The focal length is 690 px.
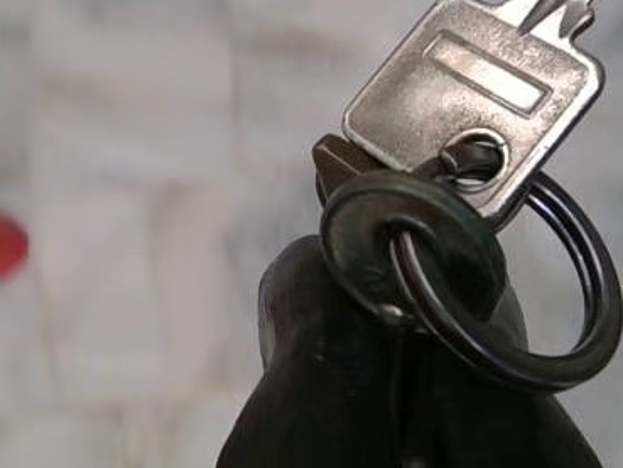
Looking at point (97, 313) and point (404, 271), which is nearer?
point (404, 271)

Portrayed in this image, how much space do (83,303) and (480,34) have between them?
788mm

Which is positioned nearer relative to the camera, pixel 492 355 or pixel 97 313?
pixel 492 355

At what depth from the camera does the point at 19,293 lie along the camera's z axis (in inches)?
32.78

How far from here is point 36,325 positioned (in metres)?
0.821

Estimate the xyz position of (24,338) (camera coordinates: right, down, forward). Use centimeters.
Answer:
(-34.0, 12.4, 82.1)

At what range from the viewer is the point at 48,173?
0.852 m

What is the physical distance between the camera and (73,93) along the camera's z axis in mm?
864

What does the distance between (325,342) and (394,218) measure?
0.047 ft

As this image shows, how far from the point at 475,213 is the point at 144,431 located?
762mm

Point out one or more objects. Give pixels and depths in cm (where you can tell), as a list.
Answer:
- silver key [471, 78]: 8.6 cm
- dark key ring [530, 306]

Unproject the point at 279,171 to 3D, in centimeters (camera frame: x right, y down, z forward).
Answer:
(-3.6, -7.2, 79.7)

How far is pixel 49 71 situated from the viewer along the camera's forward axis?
876mm

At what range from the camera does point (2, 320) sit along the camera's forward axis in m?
0.831

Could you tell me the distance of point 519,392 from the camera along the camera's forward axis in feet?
0.212

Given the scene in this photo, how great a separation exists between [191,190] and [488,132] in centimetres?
74.9

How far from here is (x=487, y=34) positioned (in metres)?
0.088

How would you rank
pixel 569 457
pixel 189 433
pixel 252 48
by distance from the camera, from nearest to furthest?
pixel 569 457 → pixel 189 433 → pixel 252 48
